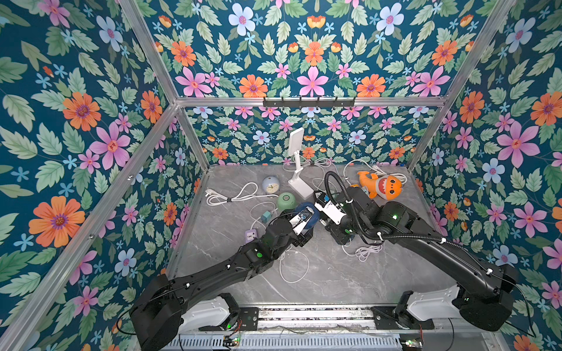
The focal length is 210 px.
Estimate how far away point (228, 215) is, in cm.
102.8
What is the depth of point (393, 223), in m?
0.45
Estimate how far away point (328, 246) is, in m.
0.92
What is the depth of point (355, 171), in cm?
119.8
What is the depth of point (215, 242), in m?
0.94
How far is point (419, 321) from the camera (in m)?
0.63
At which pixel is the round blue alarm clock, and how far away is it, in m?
(270, 184), 1.043 m
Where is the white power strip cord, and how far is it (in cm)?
(377, 169), 117.9 cm
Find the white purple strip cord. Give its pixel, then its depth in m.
(249, 191), 1.116 m
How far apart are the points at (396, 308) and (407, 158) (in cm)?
84.7
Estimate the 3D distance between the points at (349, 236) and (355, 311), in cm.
34.9
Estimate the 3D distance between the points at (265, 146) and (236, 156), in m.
0.19
